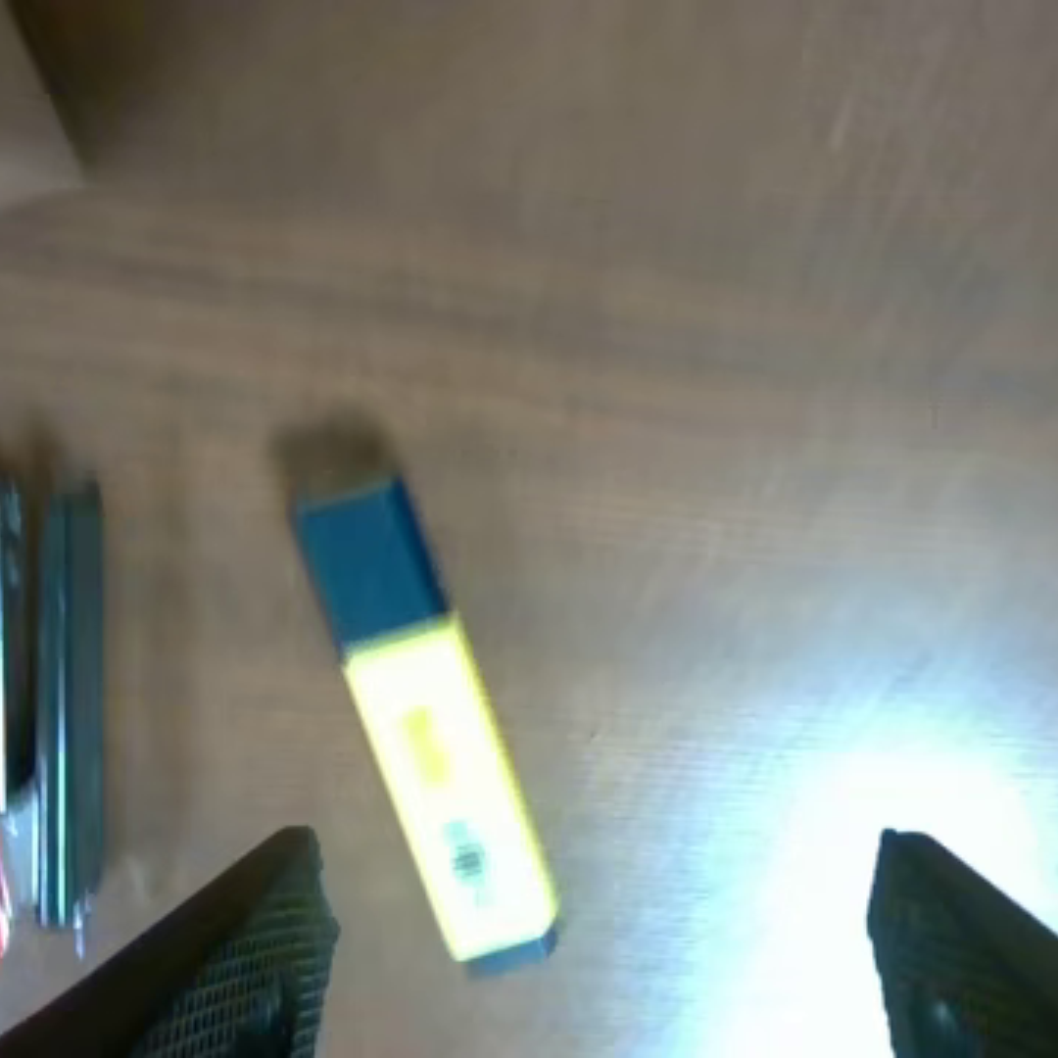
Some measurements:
Prompt: Width of the yellow highlighter please.
Response: 2.5 centimeters

Prompt: From this vantage point, how far off is the yellow highlighter?
A: 10.4 centimeters
B: 19.6 centimeters
Response: B

